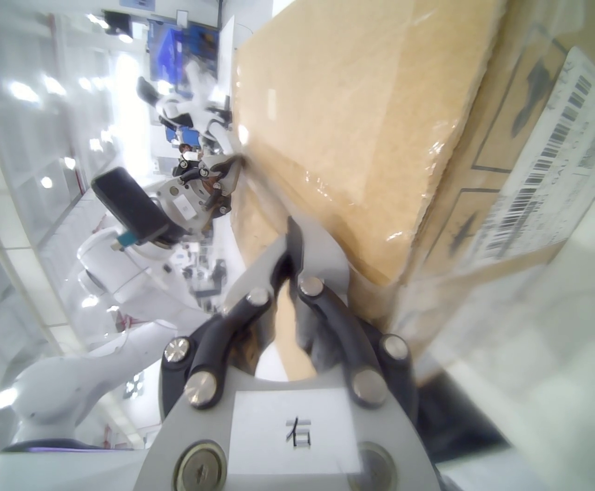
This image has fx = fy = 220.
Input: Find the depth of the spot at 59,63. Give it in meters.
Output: 3.972 meters.
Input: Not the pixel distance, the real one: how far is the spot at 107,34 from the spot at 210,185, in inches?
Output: 264.1 inches.
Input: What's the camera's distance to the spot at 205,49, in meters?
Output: 4.527 meters.
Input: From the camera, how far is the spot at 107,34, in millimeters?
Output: 4113 millimeters.
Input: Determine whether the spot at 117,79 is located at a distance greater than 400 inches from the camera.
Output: No.
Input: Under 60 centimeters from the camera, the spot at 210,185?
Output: Yes.
